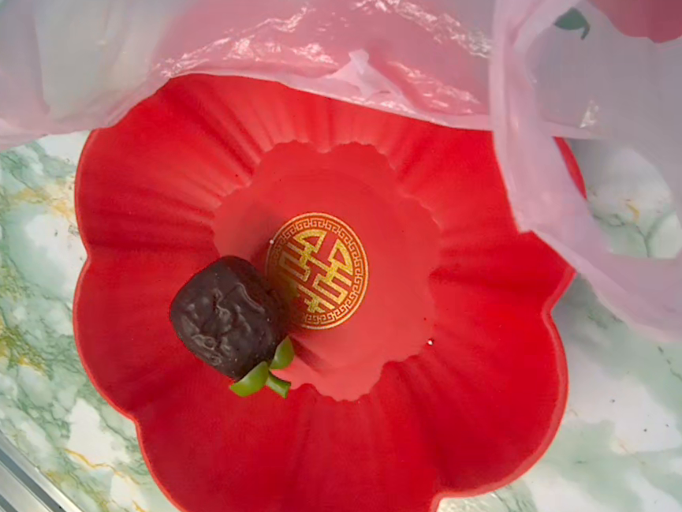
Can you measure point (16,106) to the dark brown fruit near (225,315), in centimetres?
12.2 centimetres
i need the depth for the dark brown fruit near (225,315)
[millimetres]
252 millimetres
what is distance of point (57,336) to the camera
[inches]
13.7 inches
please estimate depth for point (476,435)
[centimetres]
23.9 centimetres
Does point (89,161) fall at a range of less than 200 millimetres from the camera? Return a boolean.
false
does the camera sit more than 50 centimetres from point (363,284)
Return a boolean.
false
